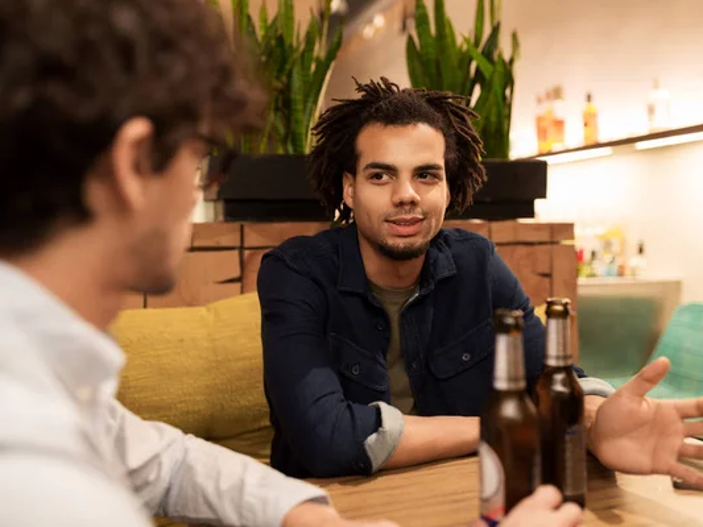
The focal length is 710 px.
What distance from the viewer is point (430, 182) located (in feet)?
4.99

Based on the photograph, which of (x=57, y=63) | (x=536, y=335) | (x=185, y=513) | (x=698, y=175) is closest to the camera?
(x=57, y=63)

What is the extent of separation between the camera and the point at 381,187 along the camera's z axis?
1.52 m

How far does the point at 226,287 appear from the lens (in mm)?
2078

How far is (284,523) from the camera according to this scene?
2.69ft

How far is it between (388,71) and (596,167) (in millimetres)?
2382

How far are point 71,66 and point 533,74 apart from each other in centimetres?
422

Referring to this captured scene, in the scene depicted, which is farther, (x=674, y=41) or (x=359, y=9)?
(x=359, y=9)

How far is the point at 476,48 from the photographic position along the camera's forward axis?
100 inches

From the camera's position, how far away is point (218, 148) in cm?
65

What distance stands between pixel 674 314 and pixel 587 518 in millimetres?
2663

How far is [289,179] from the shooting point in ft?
7.04

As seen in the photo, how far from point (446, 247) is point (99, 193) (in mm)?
1135

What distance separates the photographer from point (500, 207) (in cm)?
233

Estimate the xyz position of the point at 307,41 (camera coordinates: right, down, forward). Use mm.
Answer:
(-143, -732, 2330)

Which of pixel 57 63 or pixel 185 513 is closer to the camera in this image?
pixel 57 63

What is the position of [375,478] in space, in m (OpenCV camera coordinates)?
(0.04, 0.33, 1.09)

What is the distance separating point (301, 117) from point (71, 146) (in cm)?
186

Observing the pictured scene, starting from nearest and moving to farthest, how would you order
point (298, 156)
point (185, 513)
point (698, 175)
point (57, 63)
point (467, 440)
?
point (57, 63)
point (185, 513)
point (467, 440)
point (298, 156)
point (698, 175)

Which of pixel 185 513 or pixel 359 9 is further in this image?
pixel 359 9

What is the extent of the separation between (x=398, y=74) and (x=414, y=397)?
15.3 ft

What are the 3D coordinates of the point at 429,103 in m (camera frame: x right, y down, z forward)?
(0.19, -0.39, 1.70)

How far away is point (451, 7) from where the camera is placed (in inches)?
198
